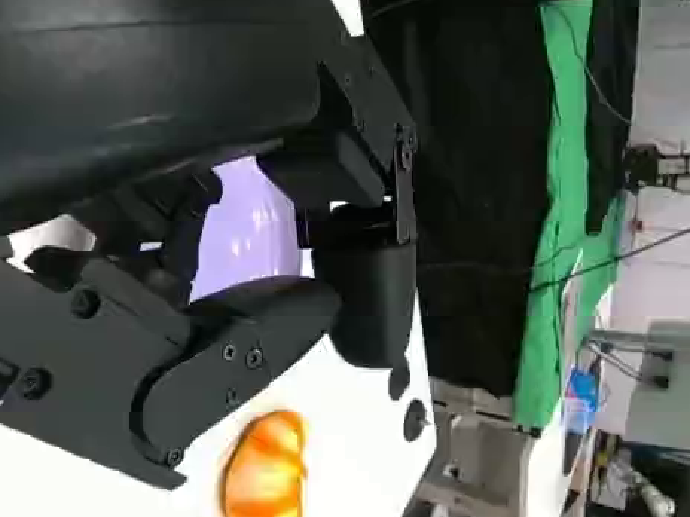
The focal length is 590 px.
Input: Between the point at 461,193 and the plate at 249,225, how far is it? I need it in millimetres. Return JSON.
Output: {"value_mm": 595}
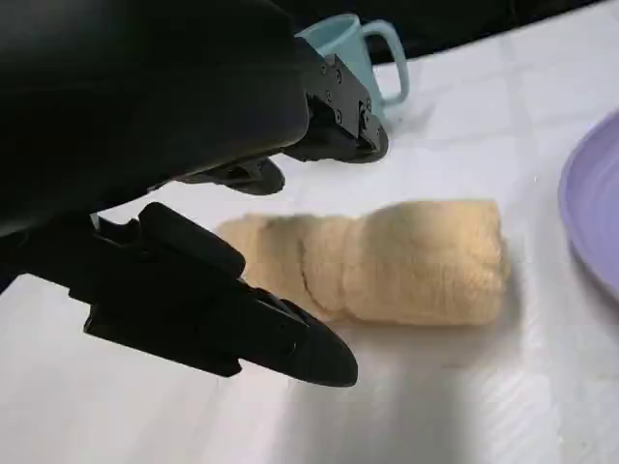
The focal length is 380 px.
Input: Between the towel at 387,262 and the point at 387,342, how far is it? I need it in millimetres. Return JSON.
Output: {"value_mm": 54}
